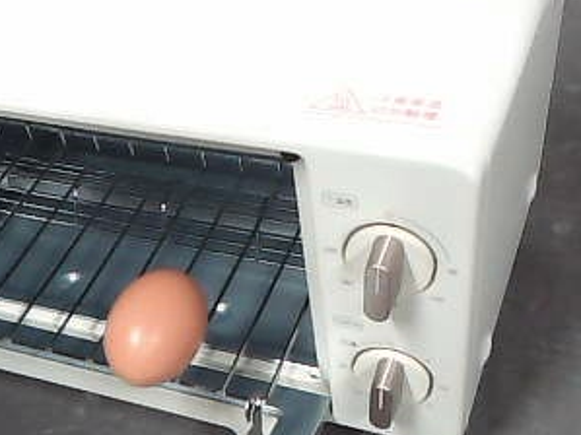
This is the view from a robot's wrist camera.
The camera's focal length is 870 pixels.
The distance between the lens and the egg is 16 inches.
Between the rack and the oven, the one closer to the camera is the oven.
